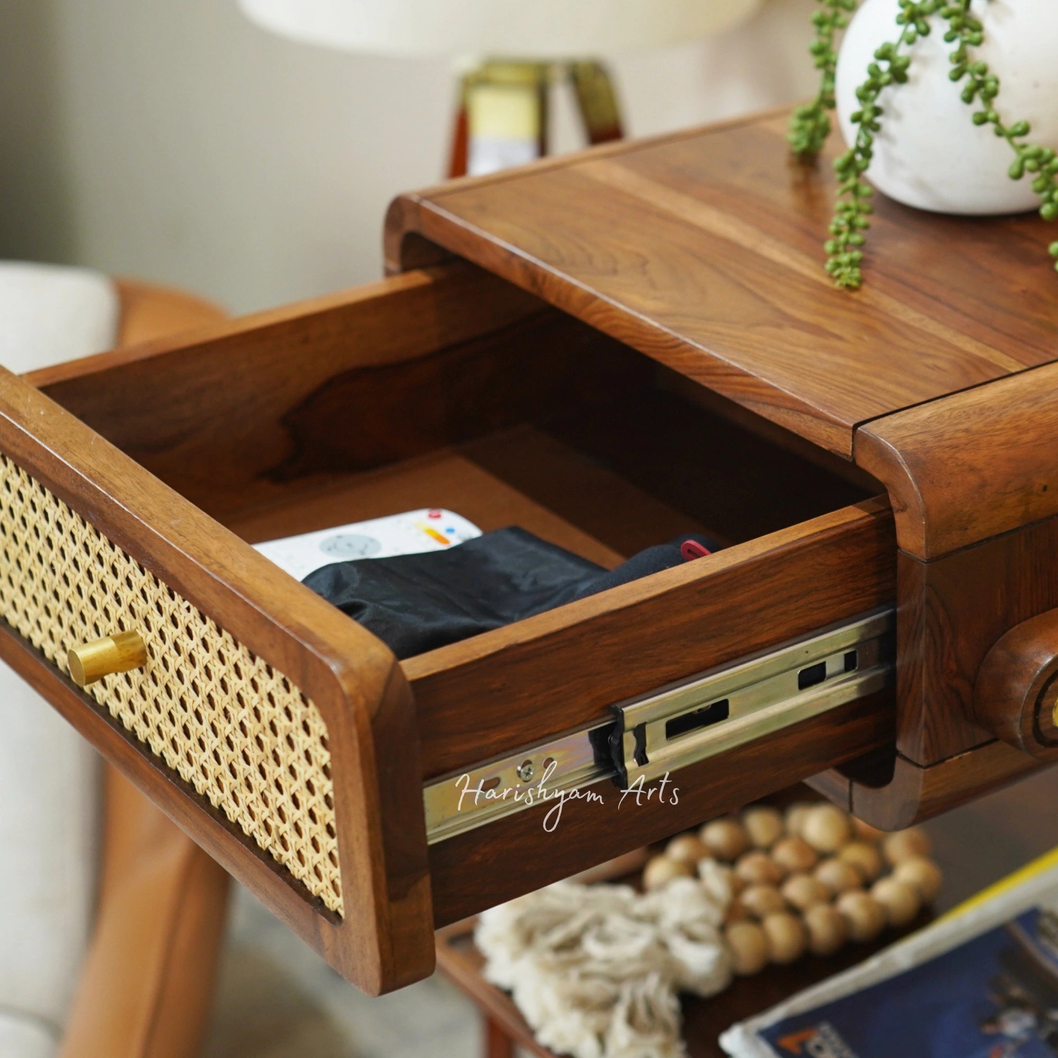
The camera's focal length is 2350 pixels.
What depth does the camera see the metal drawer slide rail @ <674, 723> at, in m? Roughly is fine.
0.85 meters

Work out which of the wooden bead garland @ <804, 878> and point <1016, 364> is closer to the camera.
point <1016, 364>

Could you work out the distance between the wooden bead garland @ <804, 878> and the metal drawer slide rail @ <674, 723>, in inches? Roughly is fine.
18 inches

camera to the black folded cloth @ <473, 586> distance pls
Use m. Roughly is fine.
0.96 meters

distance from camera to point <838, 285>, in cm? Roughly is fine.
97 centimeters

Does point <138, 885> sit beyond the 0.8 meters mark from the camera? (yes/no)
yes

